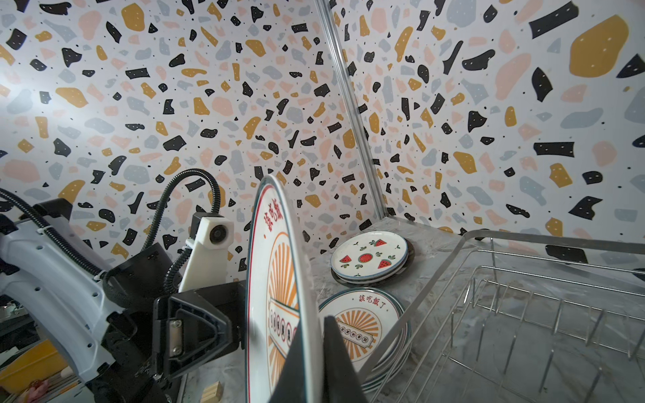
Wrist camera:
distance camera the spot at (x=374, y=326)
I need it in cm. 41.0 cm
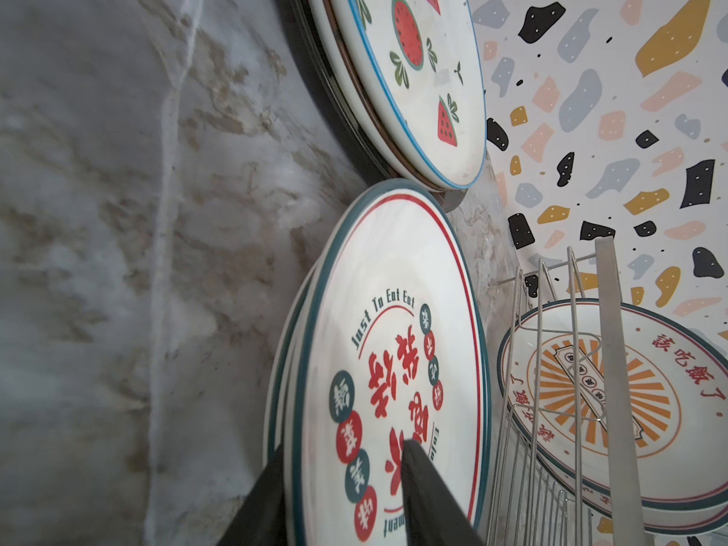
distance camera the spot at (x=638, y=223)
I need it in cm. 44.0 cm
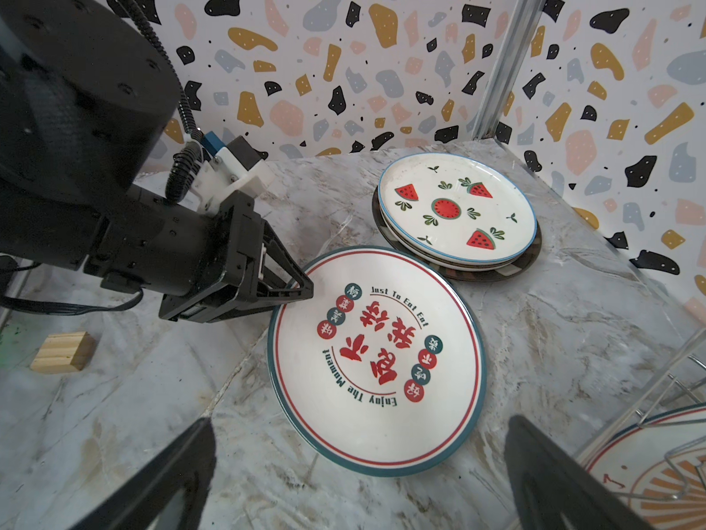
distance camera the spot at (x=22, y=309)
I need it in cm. 29.7 cm
